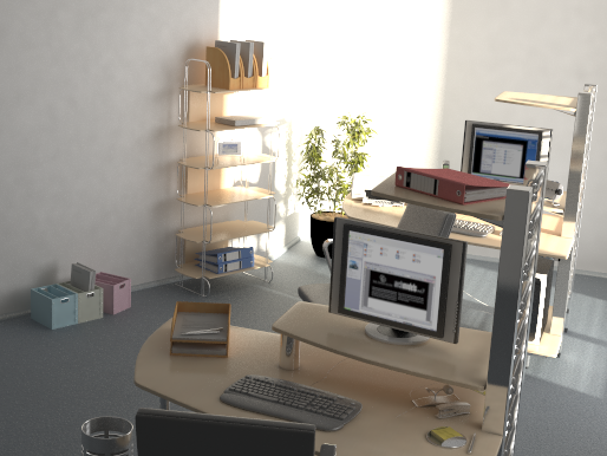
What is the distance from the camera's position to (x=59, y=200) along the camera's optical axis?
21.3 feet

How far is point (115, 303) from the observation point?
6556 millimetres

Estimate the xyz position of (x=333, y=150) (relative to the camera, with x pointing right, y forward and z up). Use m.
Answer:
(0.23, 8.04, 0.59)

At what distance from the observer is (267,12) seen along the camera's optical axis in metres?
7.38

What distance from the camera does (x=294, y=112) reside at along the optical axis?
803 centimetres

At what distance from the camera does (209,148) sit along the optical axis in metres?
7.27

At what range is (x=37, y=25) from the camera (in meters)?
6.11

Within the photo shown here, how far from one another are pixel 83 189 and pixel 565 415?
3.19 m

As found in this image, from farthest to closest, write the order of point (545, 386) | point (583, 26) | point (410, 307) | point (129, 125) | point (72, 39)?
point (583, 26) > point (129, 125) > point (72, 39) > point (545, 386) > point (410, 307)

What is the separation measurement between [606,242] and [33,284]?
13.8 ft

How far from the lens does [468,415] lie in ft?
12.1

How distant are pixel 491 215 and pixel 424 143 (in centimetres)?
485

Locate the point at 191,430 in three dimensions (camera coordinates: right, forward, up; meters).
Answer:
(-0.30, 2.80, -0.54)

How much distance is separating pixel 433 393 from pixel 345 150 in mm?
4196

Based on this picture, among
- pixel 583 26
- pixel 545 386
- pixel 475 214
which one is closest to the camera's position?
pixel 475 214

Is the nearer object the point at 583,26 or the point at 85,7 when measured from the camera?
the point at 85,7

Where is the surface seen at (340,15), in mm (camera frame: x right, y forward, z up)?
(286, 8166, 1650)

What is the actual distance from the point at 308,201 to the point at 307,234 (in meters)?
0.74

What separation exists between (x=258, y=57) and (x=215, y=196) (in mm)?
980

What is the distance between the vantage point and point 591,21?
300 inches

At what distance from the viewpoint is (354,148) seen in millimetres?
7933

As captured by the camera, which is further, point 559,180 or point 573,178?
point 559,180

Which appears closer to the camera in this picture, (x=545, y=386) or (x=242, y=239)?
(x=545, y=386)
